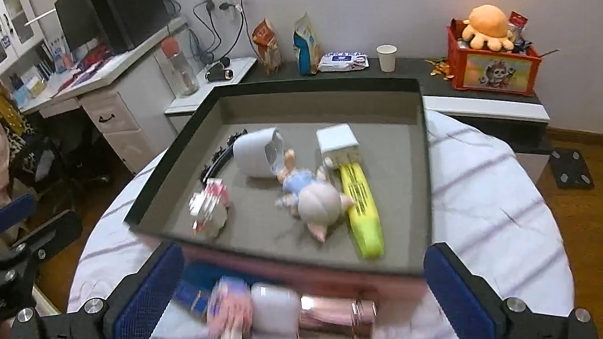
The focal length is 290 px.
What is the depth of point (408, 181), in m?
0.280
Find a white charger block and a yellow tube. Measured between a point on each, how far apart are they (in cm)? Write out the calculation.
White charger block: pixel (337, 142), depth ≈ 29.4 cm
Yellow tube: pixel (363, 215), depth ≈ 24.6 cm
Offset in the image plane ≈ 7.0 cm
Depth offset = 29.4 − 24.6 = 4.8 cm
Straight-line distance = √(offset in the image plane² + depth offset²) = √(7.0² + 4.8²) = 8.5 cm
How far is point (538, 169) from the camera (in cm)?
80.9
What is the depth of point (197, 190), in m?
0.337
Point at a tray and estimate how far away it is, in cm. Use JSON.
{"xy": [262, 240], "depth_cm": 26.9}
